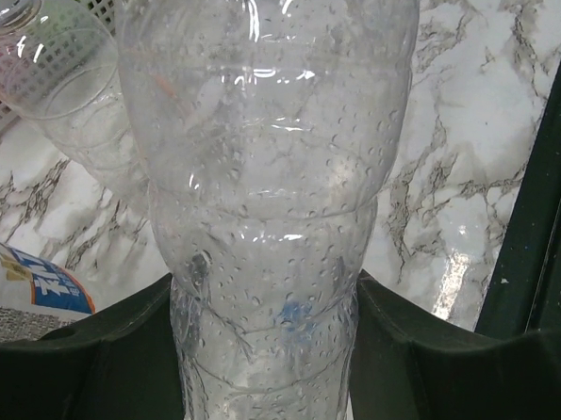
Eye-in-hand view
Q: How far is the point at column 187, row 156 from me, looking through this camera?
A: ~7.7 centimetres
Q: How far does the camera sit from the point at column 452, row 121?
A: ~32.7 centimetres
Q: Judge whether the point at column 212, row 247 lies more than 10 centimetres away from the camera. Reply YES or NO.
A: NO
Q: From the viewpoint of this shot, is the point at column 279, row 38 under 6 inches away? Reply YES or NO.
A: YES
